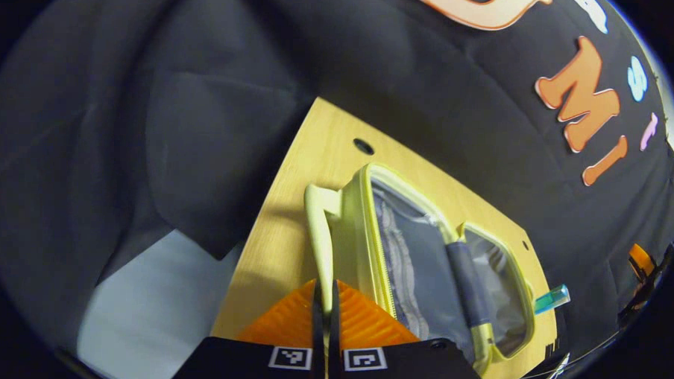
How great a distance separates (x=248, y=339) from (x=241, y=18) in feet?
1.980

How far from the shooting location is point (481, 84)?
0.476 m

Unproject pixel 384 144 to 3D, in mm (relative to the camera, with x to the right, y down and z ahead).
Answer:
(125, -135, 607)

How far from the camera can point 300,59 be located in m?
0.509

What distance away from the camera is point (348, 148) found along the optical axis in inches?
18.34

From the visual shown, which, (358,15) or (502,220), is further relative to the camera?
(502,220)

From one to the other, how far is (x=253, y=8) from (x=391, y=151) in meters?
0.528

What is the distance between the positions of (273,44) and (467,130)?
58.7cm

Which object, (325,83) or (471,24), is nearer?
(471,24)

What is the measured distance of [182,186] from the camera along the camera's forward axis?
2.019ft

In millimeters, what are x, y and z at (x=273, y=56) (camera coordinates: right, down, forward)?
(-154, -369, 486)

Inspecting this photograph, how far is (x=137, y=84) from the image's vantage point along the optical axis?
0.297 m

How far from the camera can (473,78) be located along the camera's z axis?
0.469 meters

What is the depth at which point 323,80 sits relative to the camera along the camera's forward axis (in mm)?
563

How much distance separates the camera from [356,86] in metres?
0.565

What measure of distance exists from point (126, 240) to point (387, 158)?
81.1cm

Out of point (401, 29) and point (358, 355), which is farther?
point (401, 29)

